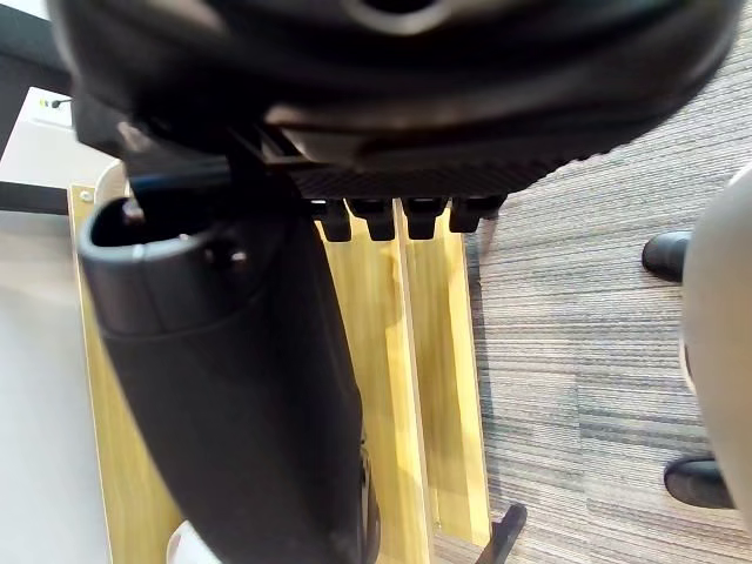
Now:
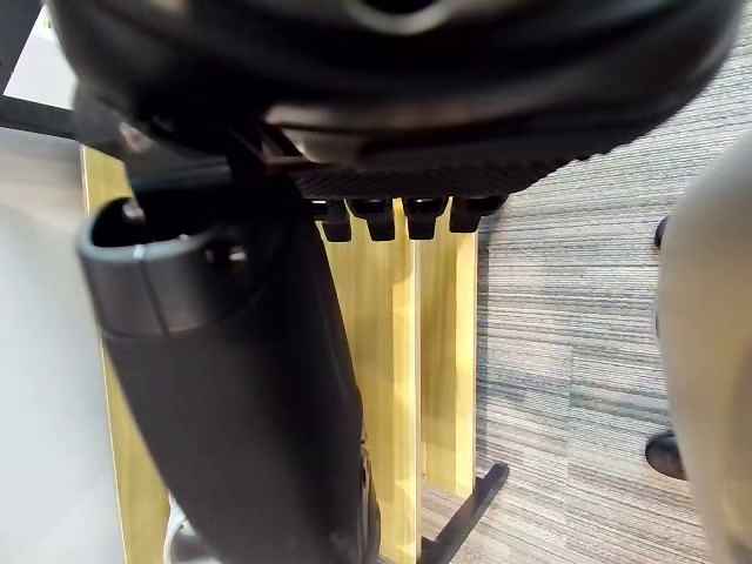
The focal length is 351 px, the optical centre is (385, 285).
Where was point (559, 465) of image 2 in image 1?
[578, 502]
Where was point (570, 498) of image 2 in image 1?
[593, 537]
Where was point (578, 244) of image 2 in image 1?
[567, 272]
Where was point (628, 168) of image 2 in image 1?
[606, 196]
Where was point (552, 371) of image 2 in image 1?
[559, 402]
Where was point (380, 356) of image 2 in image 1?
[378, 403]
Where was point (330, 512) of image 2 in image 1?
on the gripper
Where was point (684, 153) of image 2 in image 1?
[659, 177]
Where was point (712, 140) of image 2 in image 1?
[684, 163]
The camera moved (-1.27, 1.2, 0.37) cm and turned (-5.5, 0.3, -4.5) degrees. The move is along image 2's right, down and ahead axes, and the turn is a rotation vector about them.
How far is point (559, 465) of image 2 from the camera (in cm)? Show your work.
Same point in image 1: (578, 502)
Lens distortion: small
With the camera's turn undone = (578, 502) rotated by (5.5, -0.3, 4.5) degrees = (550, 471)
Parallax in x = 550 - 559 = -9 px, too small to triangulate
Depth ~ 57.3 cm
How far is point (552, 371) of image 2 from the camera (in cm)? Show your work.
Same point in image 1: (559, 402)
Lens distortion: small
With the camera's turn undone = (559, 402) rotated by (5.5, -0.3, 4.5) degrees = (544, 378)
Parallax in x = 544 - 552 = -8 px, too small to triangulate
Depth ~ 56.9 cm
